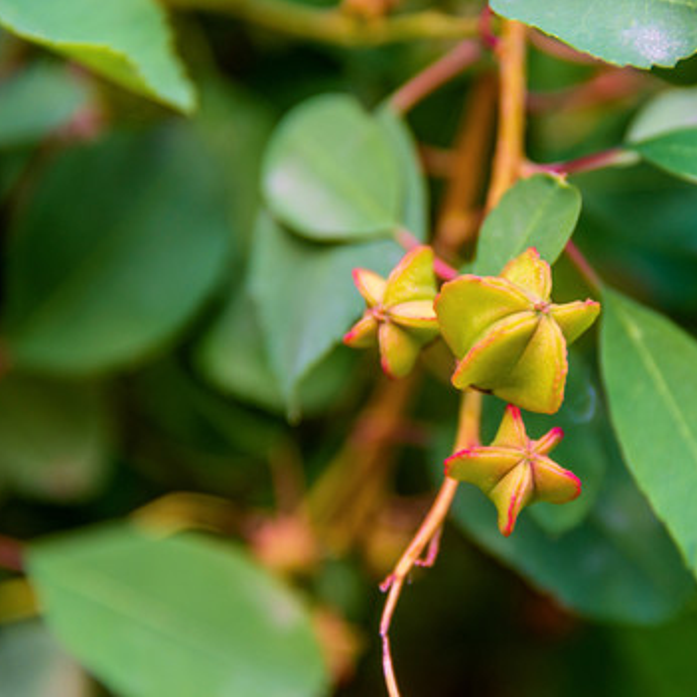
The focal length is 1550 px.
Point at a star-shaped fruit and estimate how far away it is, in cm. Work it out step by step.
Location: (513, 332)
Edge pixels: (465, 277), (560, 406)
Apparent size = √((560 − 465)² + (406 − 277)²) = 160 px
True size ≈ 1.3 cm
Depth = focal length × true size / apparent size = 1550 × 1.3 / 160 = 12.6 cm
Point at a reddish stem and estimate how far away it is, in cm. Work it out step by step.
Location: (435, 74)
Edge pixels: (392, 106), (479, 42)
Apparent size = √((479 − 392)² + (106 − 42)²) = 108 px
True size ≈ 1.2 cm
Depth = focal length × true size / apparent size = 1550 × 1.2 / 108 = 17.2 cm
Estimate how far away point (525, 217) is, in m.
0.13
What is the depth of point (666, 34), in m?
0.13
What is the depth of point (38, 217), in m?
0.19
